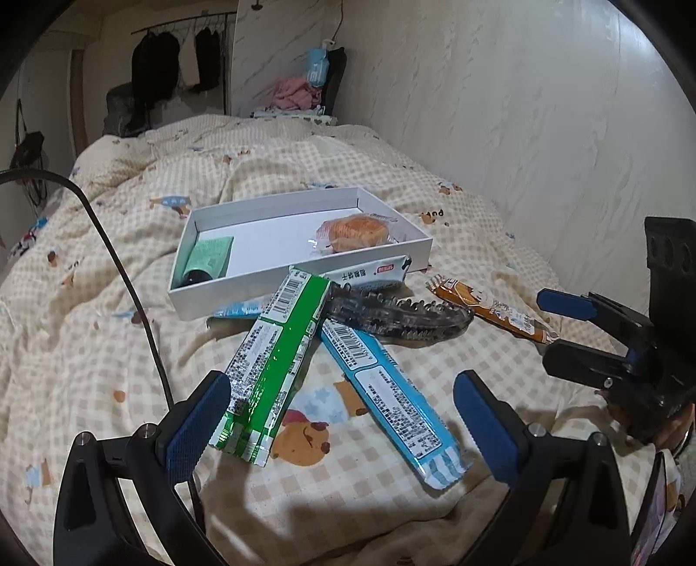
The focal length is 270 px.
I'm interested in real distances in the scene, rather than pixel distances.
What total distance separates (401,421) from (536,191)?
2.367 feet

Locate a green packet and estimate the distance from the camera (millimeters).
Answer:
(269, 366), 138 millimeters

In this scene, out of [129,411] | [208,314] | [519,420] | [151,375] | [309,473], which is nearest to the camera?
[519,420]

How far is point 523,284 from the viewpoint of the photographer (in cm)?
33.1

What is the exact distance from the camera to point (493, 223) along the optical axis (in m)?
0.589

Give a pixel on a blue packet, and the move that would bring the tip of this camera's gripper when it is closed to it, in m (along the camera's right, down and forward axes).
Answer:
[391, 400], offset (0.027, 0.019, 0.001)

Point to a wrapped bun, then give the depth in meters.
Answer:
[354, 232], 0.274 meters

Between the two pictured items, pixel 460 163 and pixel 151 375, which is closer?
pixel 151 375

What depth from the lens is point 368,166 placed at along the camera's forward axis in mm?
456

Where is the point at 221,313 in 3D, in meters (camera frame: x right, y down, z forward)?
(-0.082, 0.011, 0.169)

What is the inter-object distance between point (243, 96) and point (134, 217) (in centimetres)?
197.7

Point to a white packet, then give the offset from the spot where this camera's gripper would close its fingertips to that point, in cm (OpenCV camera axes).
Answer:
(374, 271), offset (2.6, -5.5, 7.8)

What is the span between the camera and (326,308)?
0.175 meters

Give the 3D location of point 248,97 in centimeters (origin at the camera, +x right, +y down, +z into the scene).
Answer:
(-72.7, -155.8, 156.5)

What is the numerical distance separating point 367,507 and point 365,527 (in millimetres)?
11

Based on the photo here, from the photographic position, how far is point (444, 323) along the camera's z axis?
0.184 m

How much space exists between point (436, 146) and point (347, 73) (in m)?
0.957

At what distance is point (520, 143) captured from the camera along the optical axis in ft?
1.700

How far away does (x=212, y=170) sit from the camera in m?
0.423

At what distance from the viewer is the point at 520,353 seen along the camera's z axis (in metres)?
0.181

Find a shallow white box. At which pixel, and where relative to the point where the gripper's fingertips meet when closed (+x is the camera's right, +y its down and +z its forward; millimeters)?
(272, 230), offset (-96, -127, 227)

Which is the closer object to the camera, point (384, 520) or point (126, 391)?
point (384, 520)

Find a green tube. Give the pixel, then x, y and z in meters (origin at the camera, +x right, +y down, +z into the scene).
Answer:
(209, 259), at (-0.138, -0.040, 0.254)
